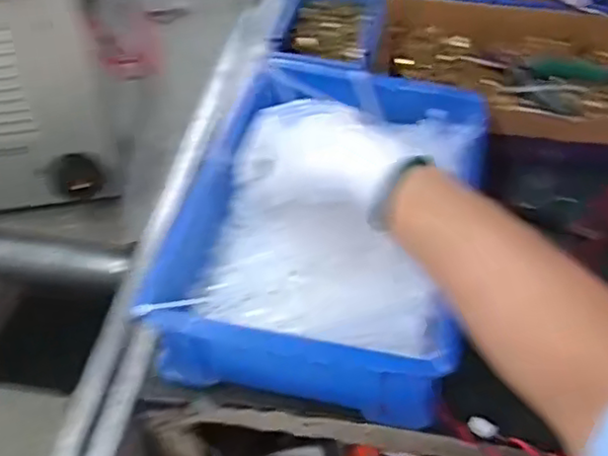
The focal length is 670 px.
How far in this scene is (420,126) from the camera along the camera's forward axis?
1.934 feet

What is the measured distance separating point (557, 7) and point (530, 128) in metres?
0.169

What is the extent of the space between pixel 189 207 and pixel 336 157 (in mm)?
154

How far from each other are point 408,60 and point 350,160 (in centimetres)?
31.1

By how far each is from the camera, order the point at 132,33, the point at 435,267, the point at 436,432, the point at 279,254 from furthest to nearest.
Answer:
the point at 132,33 → the point at 279,254 → the point at 436,432 → the point at 435,267

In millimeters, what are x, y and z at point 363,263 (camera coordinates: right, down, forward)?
(45, 26, 502)

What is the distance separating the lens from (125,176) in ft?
2.281

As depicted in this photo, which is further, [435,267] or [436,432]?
[436,432]

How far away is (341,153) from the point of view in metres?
0.435

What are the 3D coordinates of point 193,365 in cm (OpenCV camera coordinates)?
(-7.7, 9.7, 47.4)

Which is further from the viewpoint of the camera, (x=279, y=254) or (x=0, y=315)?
(x=0, y=315)

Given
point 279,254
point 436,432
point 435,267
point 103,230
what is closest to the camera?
point 435,267

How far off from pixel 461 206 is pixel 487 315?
6.5 cm

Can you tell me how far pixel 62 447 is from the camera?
18.14 inches

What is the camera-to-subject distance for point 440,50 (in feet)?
2.343

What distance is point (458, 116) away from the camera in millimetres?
568

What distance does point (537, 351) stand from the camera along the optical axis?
366mm

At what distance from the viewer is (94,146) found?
0.570 meters

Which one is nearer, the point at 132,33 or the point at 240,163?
the point at 240,163

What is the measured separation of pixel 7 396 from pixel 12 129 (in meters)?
0.203

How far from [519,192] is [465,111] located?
0.117 metres

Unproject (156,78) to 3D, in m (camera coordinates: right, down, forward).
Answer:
(-0.166, -0.168, 0.759)

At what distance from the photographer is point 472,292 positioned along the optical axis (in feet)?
1.275
